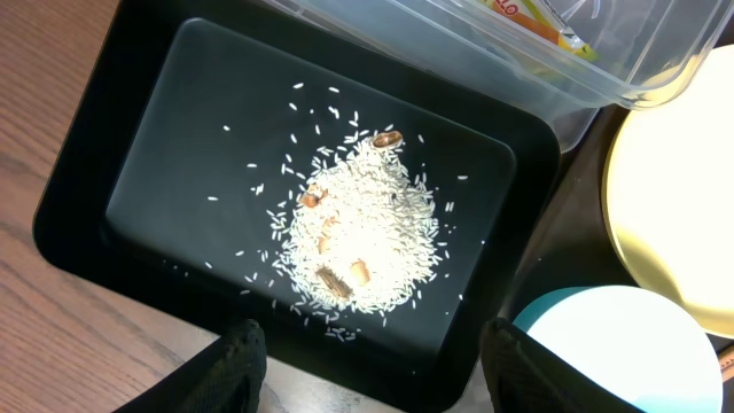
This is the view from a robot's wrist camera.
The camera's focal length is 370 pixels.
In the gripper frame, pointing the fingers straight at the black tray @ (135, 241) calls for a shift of 16.1 cm to the left and 6.1 cm down.
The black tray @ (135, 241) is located 22.6 cm from the end effector's fingertips.
